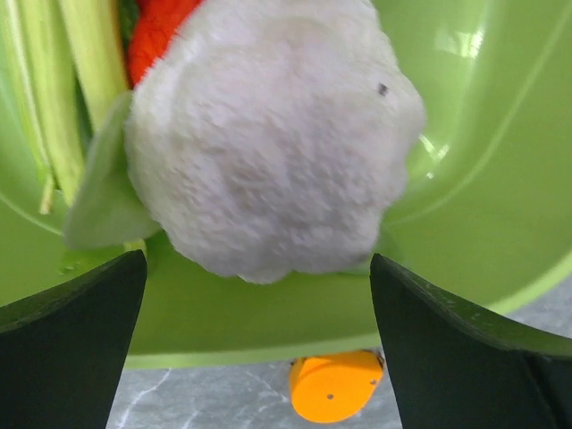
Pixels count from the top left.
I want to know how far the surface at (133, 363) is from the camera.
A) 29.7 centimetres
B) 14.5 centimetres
B) 14.5 centimetres
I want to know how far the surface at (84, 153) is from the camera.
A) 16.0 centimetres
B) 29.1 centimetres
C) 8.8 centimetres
A) 16.0 centimetres
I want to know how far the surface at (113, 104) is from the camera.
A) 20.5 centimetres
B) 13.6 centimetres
B) 13.6 centimetres
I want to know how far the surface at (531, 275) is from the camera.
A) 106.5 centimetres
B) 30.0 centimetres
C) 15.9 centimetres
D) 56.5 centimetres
C) 15.9 centimetres
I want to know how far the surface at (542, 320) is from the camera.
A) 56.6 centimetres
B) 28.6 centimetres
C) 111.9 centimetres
B) 28.6 centimetres
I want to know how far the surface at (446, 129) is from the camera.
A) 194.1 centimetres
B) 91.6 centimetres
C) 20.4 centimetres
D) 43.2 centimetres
C) 20.4 centimetres
